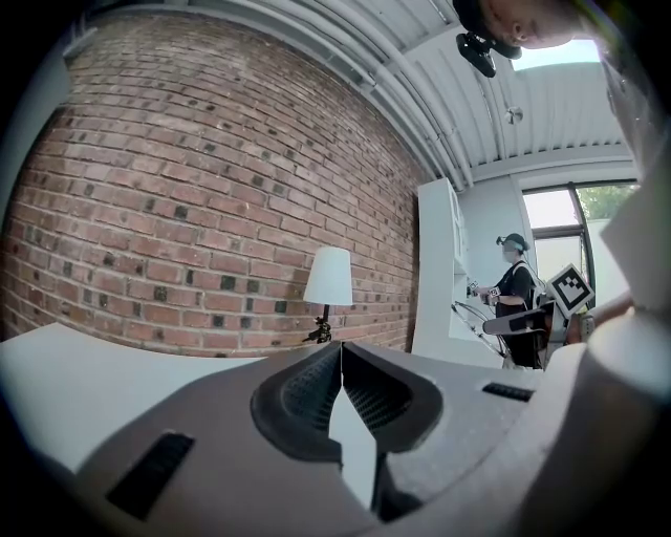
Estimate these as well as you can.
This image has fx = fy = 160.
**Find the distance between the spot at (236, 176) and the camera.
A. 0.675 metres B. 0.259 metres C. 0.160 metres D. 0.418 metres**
D

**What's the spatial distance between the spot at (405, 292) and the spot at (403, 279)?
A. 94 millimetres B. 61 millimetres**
A

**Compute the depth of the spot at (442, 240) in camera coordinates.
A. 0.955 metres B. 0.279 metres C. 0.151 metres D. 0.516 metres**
A

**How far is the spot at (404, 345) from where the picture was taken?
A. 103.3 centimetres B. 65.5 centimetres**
A

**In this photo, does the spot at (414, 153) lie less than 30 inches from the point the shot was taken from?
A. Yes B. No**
B

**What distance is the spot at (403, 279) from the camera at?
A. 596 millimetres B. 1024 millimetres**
B

